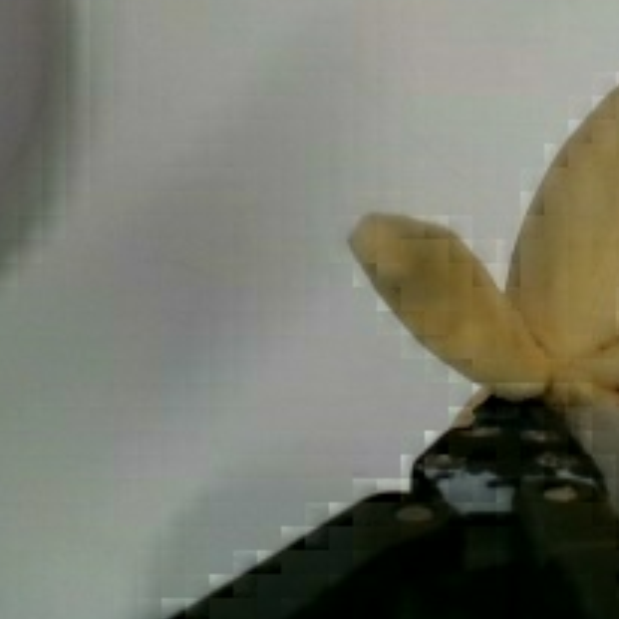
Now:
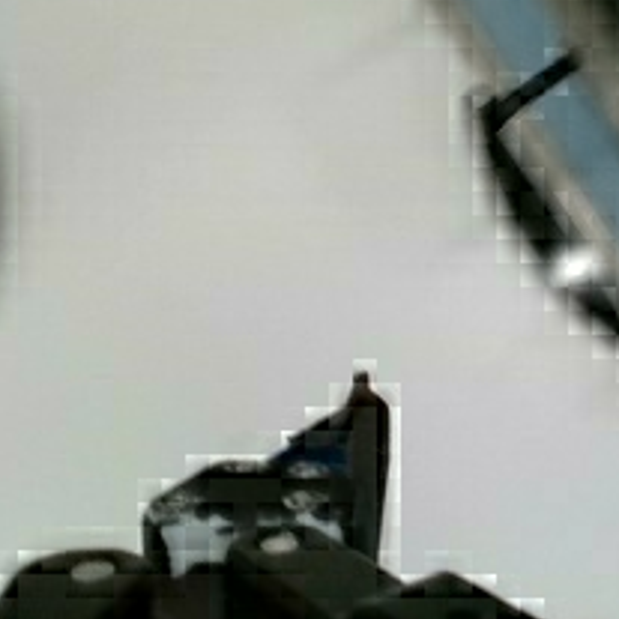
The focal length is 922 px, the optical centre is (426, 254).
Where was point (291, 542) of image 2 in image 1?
on the gripper
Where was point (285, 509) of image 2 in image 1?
on the gripper
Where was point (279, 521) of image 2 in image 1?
on the gripper
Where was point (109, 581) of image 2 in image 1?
on the gripper
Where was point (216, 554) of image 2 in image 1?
on the gripper
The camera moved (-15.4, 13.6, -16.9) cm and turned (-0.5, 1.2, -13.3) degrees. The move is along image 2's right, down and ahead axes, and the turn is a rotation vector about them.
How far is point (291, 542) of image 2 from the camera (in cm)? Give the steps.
Match in image 1: it moves with the camera, so can't triangulate
Depth by eye ≈ 10.1 cm
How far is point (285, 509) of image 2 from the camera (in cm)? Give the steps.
Match in image 1: it moves with the camera, so can't triangulate
Depth by eye ≈ 11.2 cm
